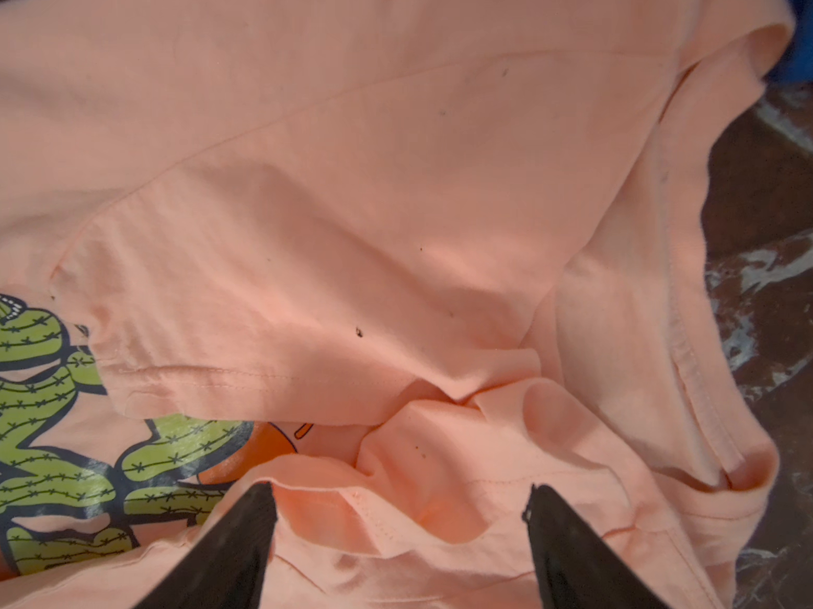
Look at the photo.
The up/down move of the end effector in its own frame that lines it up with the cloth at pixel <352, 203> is 55 mm up.
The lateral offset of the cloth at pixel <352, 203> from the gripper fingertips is 17 mm left.
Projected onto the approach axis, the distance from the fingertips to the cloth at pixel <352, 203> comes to 85 mm.
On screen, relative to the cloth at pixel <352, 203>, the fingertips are lower.
